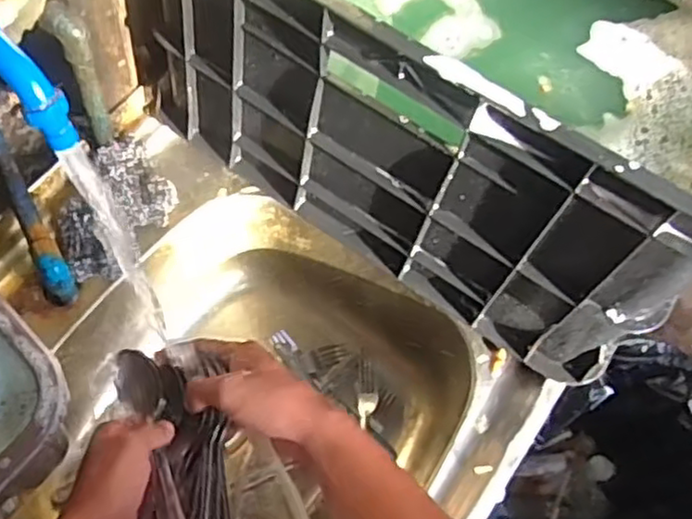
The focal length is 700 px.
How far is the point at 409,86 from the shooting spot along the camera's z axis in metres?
0.482

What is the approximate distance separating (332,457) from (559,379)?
249mm

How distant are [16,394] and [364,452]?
235 mm

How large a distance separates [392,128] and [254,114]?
0.152 m

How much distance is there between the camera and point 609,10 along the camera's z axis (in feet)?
2.148

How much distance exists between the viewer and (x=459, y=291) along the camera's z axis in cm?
62.3

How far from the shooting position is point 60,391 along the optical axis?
0.411 meters

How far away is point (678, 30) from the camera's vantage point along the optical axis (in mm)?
641

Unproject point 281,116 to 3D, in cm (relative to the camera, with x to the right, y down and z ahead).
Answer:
(-5.7, -12.1, 59.0)

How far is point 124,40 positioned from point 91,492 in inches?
16.15

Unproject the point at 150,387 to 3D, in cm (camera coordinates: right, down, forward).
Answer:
(-16.5, 10.8, 56.9)

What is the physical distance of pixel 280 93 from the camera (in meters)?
0.570

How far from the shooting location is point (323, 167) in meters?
0.618

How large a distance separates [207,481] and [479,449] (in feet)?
0.805

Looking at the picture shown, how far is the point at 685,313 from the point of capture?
4.835ft

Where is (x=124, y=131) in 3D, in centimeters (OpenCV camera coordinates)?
(-22.9, -13.1, 69.9)

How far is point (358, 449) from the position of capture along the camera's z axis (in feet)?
1.608

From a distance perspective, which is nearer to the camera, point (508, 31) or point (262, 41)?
point (262, 41)

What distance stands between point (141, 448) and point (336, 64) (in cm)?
31.7

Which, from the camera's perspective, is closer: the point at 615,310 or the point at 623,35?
the point at 615,310
